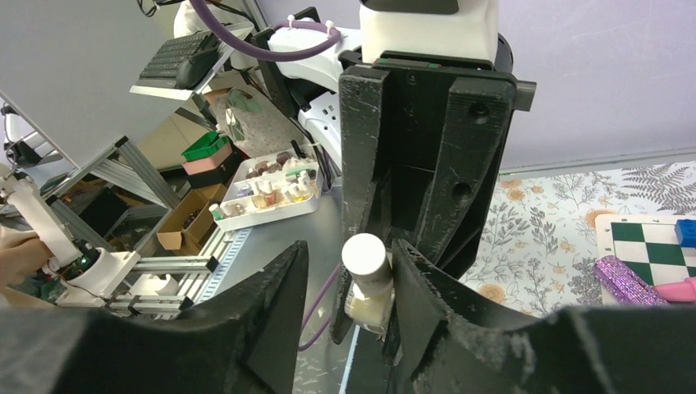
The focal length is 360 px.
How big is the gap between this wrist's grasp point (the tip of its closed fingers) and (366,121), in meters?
0.054

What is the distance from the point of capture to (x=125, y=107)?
2.080 m

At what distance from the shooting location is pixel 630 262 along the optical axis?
19.14 inches

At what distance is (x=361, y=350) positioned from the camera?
526 millimetres

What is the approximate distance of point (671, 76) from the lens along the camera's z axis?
1.904ft

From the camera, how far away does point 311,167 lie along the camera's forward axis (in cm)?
91.4

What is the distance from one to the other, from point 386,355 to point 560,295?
0.436 m

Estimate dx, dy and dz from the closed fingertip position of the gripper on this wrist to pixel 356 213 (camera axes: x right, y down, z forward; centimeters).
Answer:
(0.3, -1.2, 1.4)

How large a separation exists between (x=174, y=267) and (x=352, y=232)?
0.793 m

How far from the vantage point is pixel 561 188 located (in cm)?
62.7

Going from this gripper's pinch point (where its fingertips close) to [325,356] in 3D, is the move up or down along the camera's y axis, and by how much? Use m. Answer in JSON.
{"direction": "down", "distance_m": 0.219}

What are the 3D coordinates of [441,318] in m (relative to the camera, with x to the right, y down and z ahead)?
(0.016, 0.022, 0.065)

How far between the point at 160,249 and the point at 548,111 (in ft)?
7.451

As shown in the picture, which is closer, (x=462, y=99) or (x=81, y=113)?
(x=462, y=99)

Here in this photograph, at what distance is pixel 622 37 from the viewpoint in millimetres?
561

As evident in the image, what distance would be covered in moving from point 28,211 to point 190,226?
1339 millimetres

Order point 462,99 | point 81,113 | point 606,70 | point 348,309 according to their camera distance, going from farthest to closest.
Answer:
1. point 81,113
2. point 606,70
3. point 348,309
4. point 462,99

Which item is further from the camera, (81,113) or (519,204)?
(81,113)

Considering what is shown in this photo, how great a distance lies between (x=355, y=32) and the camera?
0.341 meters

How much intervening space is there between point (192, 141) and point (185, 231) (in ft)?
4.311

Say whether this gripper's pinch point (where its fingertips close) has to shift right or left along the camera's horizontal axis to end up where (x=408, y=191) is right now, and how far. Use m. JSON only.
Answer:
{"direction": "right", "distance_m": 0.031}

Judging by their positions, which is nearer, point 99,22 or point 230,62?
point 230,62

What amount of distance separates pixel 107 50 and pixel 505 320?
8.354 feet

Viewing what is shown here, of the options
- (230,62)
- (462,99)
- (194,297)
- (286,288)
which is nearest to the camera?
(286,288)

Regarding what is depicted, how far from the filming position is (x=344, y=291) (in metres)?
0.161

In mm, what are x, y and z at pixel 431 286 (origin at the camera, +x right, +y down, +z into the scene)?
(20, 22, 90)

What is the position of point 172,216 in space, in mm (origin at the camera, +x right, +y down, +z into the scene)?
(-1137, 97, 2249)
